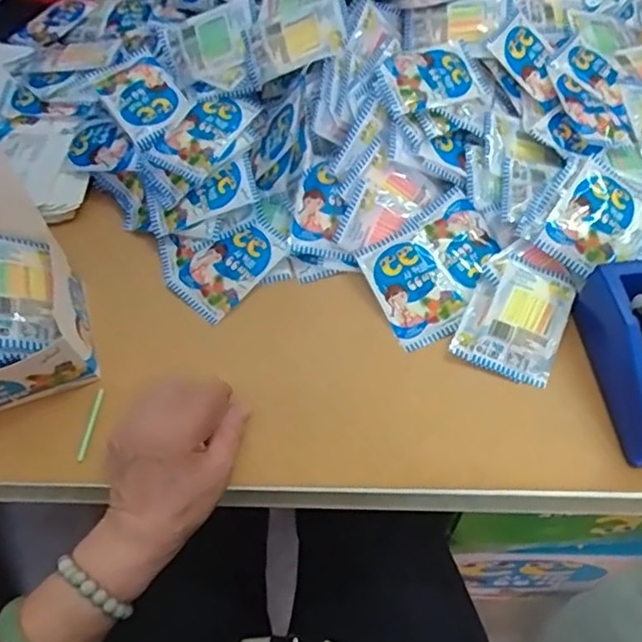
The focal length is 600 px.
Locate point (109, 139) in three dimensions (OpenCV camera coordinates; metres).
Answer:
(-0.204, -0.177, 0.609)

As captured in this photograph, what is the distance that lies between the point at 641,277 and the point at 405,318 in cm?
19.3

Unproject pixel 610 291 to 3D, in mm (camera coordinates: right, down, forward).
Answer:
(231, -23, 459)

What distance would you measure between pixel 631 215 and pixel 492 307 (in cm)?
14.8

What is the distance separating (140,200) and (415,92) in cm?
27.8

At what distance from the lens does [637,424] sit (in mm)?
428

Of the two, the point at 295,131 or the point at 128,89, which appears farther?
the point at 128,89

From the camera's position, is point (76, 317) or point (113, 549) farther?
point (76, 317)

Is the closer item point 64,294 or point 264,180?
point 64,294

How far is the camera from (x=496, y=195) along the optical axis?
542 mm

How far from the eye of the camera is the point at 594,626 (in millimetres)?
1017

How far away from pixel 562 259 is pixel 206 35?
1.319ft

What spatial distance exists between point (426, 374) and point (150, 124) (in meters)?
0.354

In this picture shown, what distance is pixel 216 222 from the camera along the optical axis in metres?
0.566

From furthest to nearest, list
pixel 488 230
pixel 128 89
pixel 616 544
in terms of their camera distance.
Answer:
pixel 616 544
pixel 128 89
pixel 488 230

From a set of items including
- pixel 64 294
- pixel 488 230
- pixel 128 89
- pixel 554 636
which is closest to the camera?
pixel 64 294

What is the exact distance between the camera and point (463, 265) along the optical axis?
52.8 centimetres

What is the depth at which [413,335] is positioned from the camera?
0.517m

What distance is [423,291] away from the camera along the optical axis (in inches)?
20.63

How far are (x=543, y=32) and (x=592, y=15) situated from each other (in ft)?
0.261

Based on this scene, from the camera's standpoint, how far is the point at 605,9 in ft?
2.104

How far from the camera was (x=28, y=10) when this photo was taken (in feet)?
2.525

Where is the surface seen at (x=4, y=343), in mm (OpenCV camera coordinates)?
(-222, 16, 444)
